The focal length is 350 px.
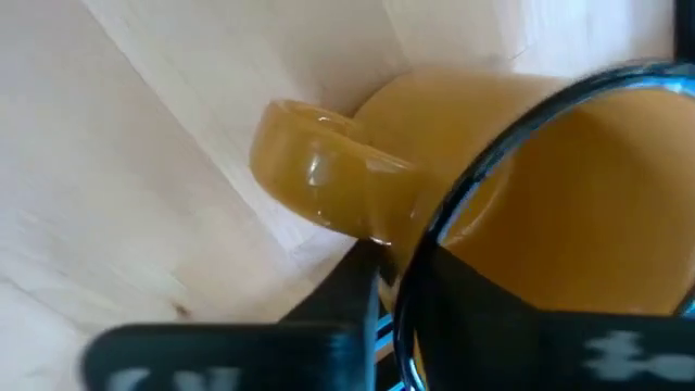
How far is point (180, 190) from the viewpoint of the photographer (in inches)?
5.60

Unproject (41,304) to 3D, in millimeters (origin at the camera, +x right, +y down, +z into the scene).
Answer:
(-124, 45, 142)

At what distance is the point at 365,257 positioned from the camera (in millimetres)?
87

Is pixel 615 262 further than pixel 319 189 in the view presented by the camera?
Yes

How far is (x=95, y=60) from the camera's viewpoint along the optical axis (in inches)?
4.58

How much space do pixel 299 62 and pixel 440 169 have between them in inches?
3.15

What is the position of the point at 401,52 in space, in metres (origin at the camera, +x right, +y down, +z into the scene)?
(0.023, -0.061, 0.150)

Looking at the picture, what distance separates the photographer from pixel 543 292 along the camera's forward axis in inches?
5.79

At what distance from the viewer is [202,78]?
12.9 cm

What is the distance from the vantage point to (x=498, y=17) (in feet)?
0.52

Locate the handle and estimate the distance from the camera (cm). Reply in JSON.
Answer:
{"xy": [320, 178], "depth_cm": 8.7}

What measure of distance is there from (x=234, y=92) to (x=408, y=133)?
0.07 metres

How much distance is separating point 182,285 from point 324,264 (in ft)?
0.22

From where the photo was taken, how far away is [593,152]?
4.97 inches

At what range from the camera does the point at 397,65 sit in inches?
5.96

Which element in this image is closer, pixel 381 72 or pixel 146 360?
pixel 146 360

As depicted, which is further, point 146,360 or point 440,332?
point 440,332

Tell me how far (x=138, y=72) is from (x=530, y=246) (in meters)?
0.17
